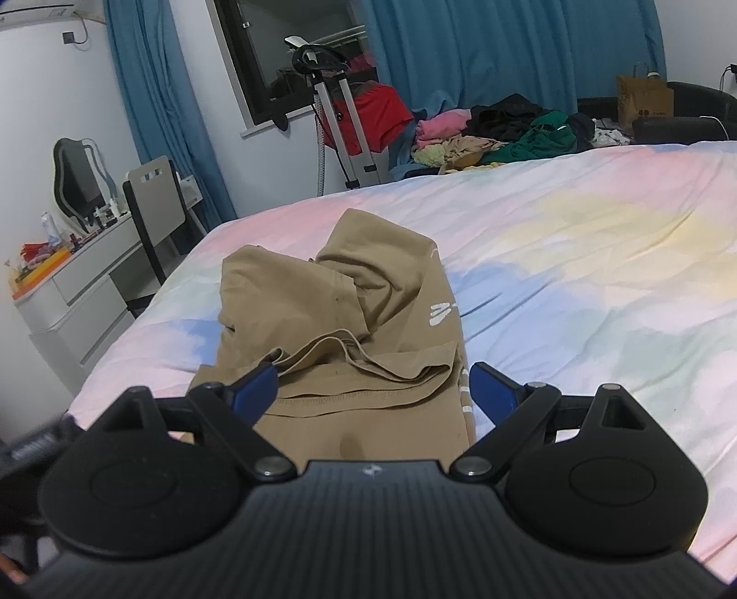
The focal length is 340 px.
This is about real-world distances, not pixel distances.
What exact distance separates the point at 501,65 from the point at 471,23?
249mm

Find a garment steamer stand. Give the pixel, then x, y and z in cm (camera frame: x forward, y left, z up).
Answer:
(330, 115), at (107.6, 15.6, 59.3)

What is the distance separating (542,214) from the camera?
44.5 centimetres

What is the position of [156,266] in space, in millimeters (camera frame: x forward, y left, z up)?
(1262, 944, 89)

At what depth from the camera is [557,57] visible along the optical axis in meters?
1.203

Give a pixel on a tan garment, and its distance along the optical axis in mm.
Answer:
(349,322), 313 mm

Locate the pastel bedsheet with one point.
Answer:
[575, 285]

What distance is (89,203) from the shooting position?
125.6cm

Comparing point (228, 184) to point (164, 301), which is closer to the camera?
point (164, 301)

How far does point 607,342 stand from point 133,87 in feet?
7.744

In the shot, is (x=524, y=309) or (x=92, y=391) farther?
(x=92, y=391)

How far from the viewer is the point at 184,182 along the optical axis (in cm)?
158.5

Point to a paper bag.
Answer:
[645, 101]

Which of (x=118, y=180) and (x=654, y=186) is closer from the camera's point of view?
(x=654, y=186)

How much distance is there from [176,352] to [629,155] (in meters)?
0.856

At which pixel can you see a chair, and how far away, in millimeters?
(152, 221), 1234 millimeters

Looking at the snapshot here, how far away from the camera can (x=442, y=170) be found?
124.2 cm

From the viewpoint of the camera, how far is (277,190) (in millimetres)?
1845

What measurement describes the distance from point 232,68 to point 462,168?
4.599 ft

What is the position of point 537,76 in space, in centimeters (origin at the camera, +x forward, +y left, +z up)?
(128.3, -77.9, 100.8)

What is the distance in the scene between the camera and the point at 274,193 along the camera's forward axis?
1.858 meters

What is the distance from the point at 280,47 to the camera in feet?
4.985
